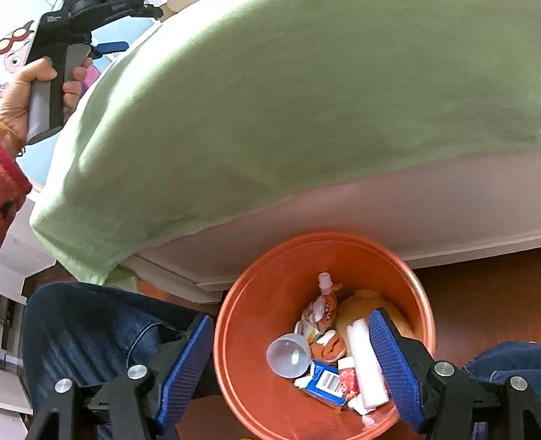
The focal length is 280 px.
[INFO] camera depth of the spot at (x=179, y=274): 53.5 cm
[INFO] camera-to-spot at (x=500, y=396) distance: 5.0 cm
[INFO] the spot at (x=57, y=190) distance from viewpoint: 27.5 cm
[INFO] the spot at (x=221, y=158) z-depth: 21.4 cm
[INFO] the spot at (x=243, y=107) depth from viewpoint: 17.0 cm
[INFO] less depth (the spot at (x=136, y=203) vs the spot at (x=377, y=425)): The spot at (x=377, y=425)
